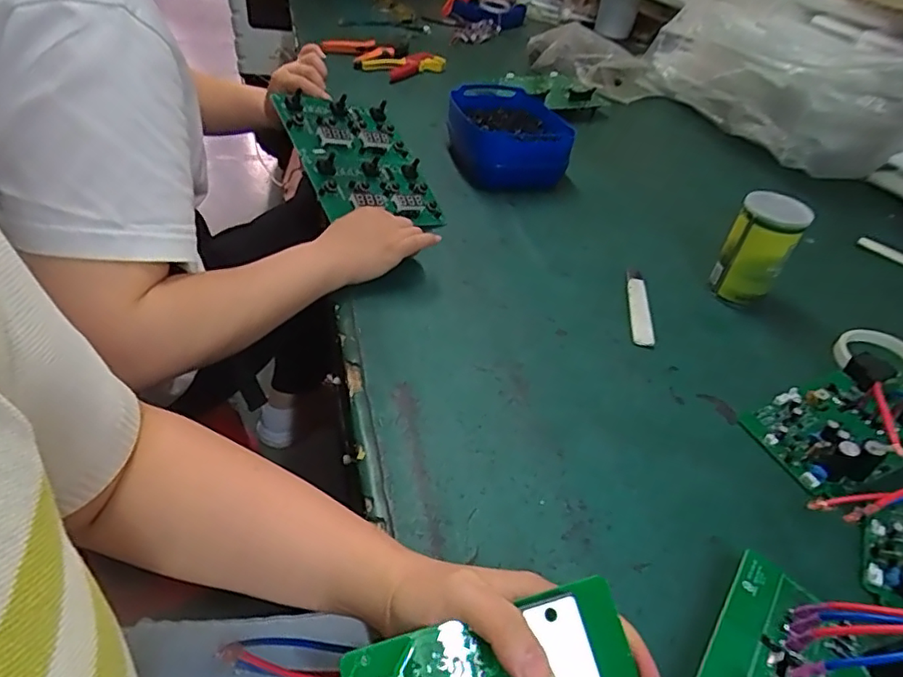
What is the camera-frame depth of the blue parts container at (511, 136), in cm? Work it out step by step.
Edges: (447, 135), (575, 135)
Real span parallel to the image plane ≈ 19.3 cm
Apparent span = 575 - 447 = 128 px
Focal length ≈ 570 px
Distance from the camera = focal length · real span / apparent span = 570 · 19.3 / 128 = 85.9 cm
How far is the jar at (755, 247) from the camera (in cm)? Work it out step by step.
Edges: (786, 194), (731, 303)
Real span parallel to the image plane ≈ 13.5 cm
Apparent span = √((786 - 731)² + (303 - 194)²) = 122 px
Distance from the camera = focal length · real span / apparent span = 570 · 13.5 / 122 = 63.1 cm
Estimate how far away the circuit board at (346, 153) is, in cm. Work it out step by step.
Edges: (271, 96), (444, 223)
Real span parallel to the image plane ≈ 26.3 cm
Apparent span = √((444 - 271)² + (223 - 96)²) = 215 px
Distance from the camera = focal length · real span / apparent span = 570 · 26.3 / 215 = 69.7 cm
